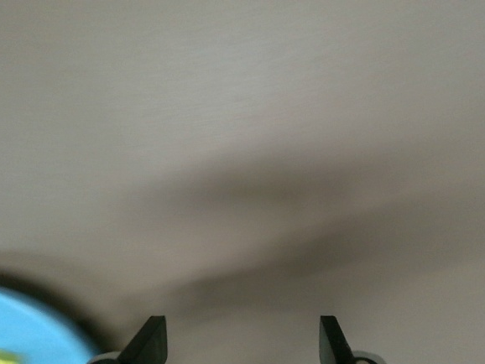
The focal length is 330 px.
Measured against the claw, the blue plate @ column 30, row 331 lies left.
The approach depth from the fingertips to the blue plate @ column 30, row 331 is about 4.0 cm.
